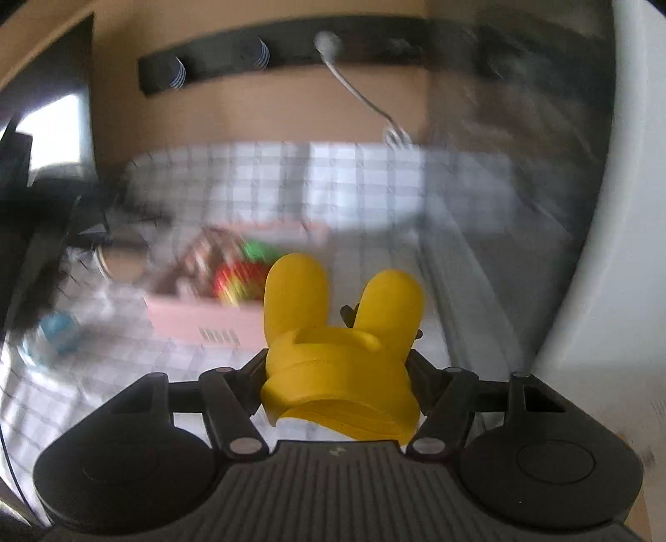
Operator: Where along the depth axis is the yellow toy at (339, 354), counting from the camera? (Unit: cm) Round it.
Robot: 10 centimetres.
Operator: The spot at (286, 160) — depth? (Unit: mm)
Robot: 492 millimetres.
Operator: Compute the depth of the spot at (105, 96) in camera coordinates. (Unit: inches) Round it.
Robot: 18 inches.
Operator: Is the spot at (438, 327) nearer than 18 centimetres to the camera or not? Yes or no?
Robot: No.
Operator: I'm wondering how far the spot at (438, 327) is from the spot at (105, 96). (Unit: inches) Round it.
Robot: 30 inches.
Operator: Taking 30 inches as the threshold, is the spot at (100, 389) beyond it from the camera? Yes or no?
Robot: No.
